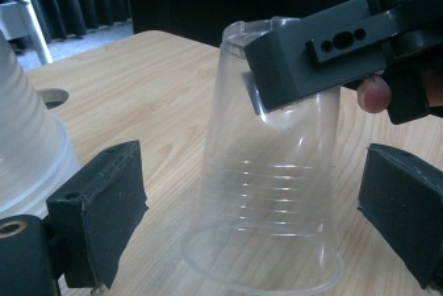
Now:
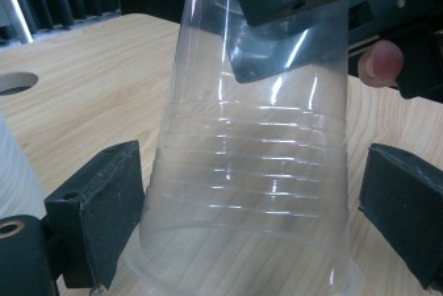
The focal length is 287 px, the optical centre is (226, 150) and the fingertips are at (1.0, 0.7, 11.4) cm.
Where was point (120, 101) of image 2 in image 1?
[143, 117]
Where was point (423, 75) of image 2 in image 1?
[410, 104]
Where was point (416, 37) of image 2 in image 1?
[404, 76]
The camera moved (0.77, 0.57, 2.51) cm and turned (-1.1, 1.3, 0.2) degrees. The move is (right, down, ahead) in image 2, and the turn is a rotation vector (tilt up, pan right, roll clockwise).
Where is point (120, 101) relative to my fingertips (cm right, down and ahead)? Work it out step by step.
Same point in image 1: (143, 117)
Lens distortion: small
With the camera's turn undone = (143, 117) rotated by (1.1, -1.3, -0.2) degrees = (136, 111)
Parallax in x = 136 - 120 = 16 px
Pixels from centre = 136 - 226 = -90 px
Depth = (focal length × move right - pixels from centre × move ahead) / parallax = (287 × 0.77 - (-90) × 2.51) / 16 = (220.99 - (-225.9)) / 16 = 446.89 / 16 = 27.9 cm
Right of the camera = (x - centre x) × depth / focal length = (120 - 226) × 27.9 / 287 = -10.3 cm
Down from the camera = (y - centre y) × depth / focal length = (101 - 150) × 27.9 / 287 = -4.8 cm
From the fingertips = (right, down, depth) - fingertips = (-10.3, -4.8, 27.9) - (1.0, 0.7, 11.4) = (-11.3, -5.5, 16.5) cm
Between the fingers? no
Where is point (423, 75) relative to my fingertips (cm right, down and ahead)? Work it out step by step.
Same point in image 1: (410, 104)
Lens distortion: small
With the camera's turn undone = (410, 104) rotated by (1.1, -1.3, -0.2) degrees = (401, 98)
Parallax in y = 98 - 75 = 23 px
Pixels from centre = 98 - 150 = -52 px
Depth = (focal length × move down - pixels from centre × move ahead) / parallax = (287 × 0.57 - (-52) × 2.51) / 23 = (163.59 - (-130.52)) / 23 = 294.11 / 23 = 12.8 cm
Right of the camera = (x - centre x) × depth / focal length = (423 - 226) × 12.8 / 287 = 8.8 cm
Down from the camera = (y - centre y) × depth / focal length = (75 - 150) × 12.8 / 287 = -3.3 cm
From the fingertips = (right, down, depth) - fingertips = (8.8, -3.3, 12.8) - (1.0, 0.7, 11.4) = (7.8, -4.0, 1.4) cm
Between the fingers? no
